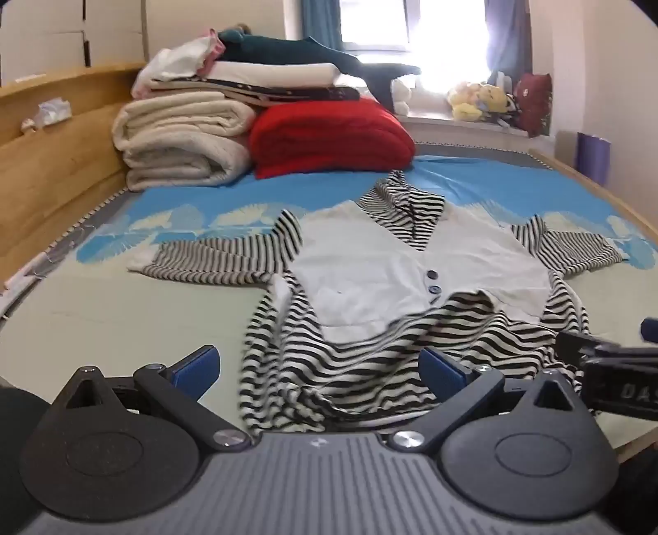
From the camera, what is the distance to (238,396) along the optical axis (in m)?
0.320

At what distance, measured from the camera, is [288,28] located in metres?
1.198

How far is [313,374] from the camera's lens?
1.082 ft

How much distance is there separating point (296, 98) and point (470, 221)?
2.547 feet

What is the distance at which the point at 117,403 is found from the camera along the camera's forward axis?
0.067 metres

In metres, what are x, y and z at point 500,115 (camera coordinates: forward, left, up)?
(1.350, -1.025, 0.955)

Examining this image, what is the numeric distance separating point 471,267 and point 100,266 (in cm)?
80.7

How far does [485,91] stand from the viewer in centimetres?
132.7

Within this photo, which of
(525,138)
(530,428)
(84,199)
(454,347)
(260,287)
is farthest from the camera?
(525,138)

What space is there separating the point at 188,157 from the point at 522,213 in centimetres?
110.3

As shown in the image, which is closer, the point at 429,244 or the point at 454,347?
the point at 454,347

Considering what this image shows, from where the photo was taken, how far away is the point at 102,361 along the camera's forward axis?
1.214 ft

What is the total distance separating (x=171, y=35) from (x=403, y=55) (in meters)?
1.572

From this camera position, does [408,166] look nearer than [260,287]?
No

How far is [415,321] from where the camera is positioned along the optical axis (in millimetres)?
367

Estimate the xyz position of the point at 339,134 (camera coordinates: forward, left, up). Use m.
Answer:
(0.959, -0.067, 0.503)

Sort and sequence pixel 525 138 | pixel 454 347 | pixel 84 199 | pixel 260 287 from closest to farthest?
pixel 454 347 → pixel 260 287 → pixel 84 199 → pixel 525 138

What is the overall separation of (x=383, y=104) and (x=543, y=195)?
0.716m

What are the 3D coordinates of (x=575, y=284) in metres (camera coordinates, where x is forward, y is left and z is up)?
(0.415, -0.456, -0.001)

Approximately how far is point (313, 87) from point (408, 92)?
0.676 metres

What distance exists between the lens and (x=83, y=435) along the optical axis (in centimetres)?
5.1

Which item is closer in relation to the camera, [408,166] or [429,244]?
[429,244]

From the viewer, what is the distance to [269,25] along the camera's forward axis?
3.647 feet
